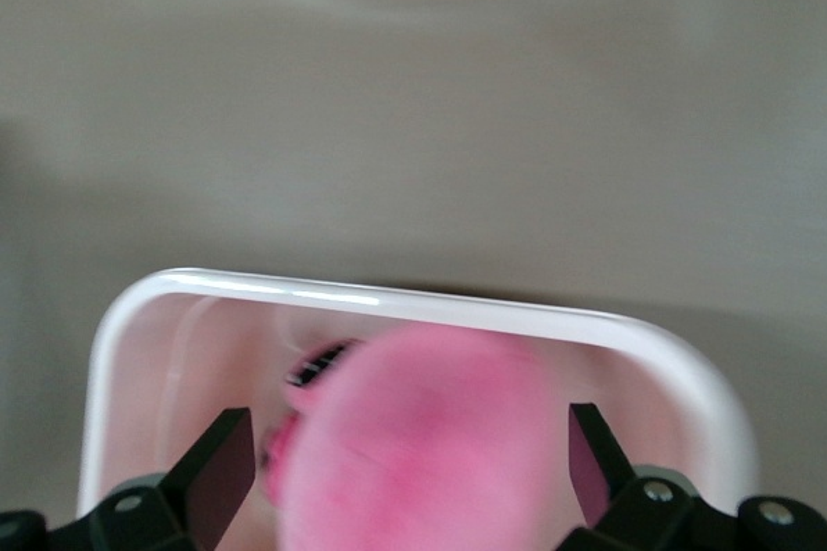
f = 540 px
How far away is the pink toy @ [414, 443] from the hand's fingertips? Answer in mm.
92 mm.

